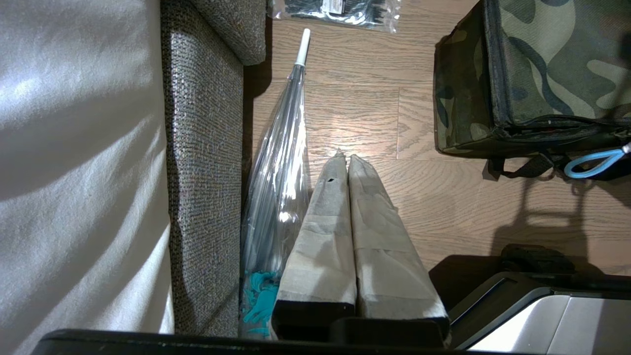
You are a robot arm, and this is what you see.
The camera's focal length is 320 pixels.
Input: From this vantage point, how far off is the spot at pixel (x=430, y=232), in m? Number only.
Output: 0.588
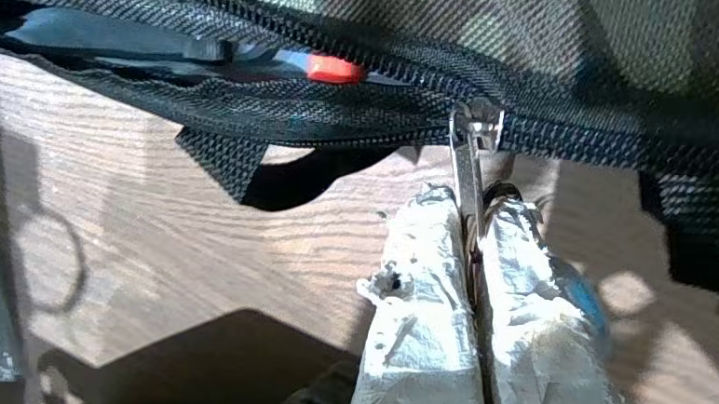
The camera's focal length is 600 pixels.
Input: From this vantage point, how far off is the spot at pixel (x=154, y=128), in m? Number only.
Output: 0.401
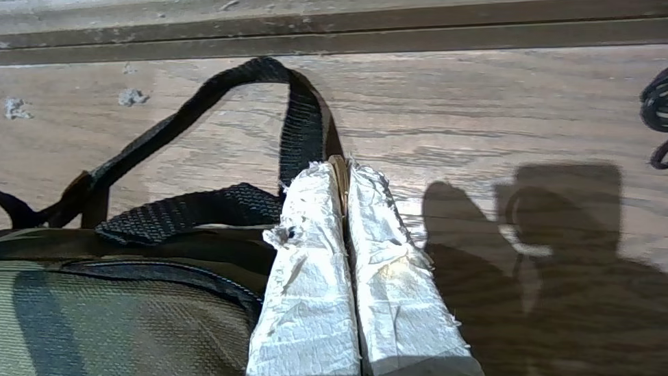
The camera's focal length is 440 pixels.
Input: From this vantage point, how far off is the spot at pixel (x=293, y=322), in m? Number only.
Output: 0.078
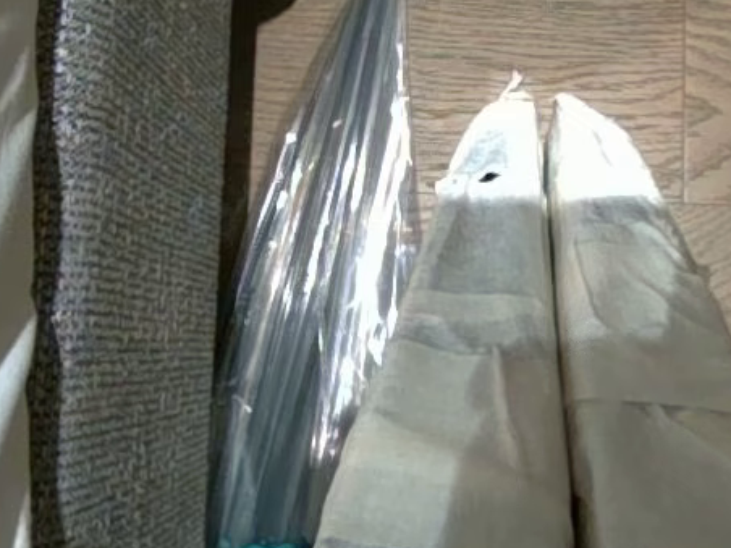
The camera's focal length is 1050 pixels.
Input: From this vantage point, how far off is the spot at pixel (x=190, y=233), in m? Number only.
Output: 0.467
